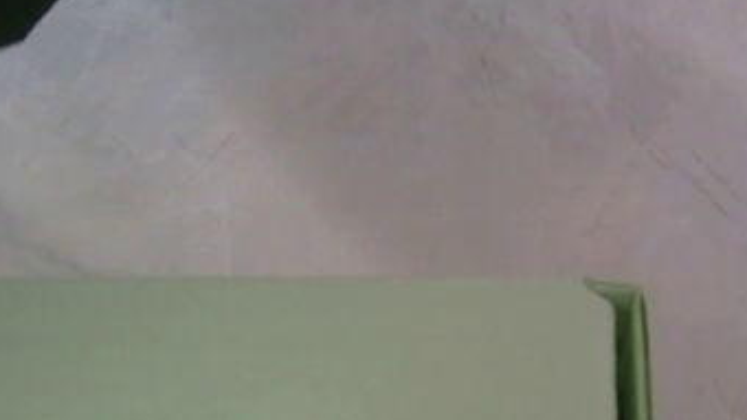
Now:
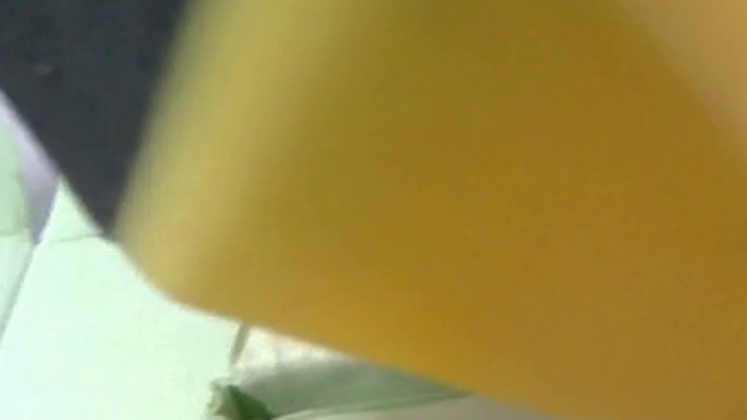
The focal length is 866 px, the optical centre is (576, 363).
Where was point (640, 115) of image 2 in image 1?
out of view
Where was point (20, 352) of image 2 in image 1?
out of view
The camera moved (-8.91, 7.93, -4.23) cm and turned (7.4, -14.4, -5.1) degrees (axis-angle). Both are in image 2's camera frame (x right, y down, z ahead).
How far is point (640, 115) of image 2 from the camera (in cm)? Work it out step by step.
In image 1: out of view, so can't triangulate
Depth ≈ 2.9 cm
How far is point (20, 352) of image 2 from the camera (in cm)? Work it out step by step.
In image 1: out of view, so can't triangulate
Depth ≈ 19.2 cm
